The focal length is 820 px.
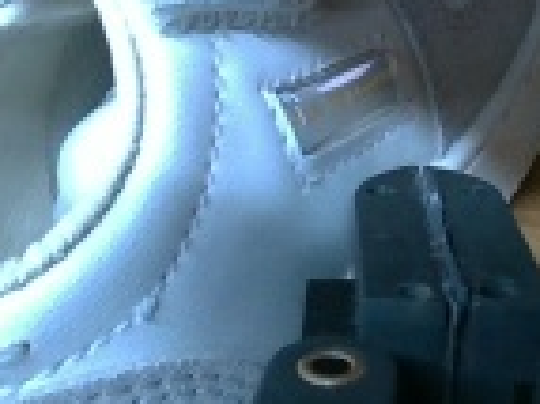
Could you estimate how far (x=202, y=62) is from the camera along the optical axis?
4.47 inches

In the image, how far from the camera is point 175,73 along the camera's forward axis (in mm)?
113

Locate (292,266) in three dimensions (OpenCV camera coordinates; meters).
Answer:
(0.003, 0.008, 0.102)

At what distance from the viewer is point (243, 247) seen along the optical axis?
0.103m

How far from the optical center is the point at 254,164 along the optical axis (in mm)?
112

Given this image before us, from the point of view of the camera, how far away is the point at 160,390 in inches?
3.87

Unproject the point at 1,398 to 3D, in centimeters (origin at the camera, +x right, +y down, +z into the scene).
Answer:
(-3.0, 2.2, 9.8)

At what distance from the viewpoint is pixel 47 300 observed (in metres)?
0.107

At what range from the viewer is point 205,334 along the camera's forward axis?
0.326ft

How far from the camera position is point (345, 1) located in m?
0.109

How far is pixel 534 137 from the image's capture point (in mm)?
135

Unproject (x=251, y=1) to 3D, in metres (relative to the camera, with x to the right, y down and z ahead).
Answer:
(-0.002, -0.028, 0.114)
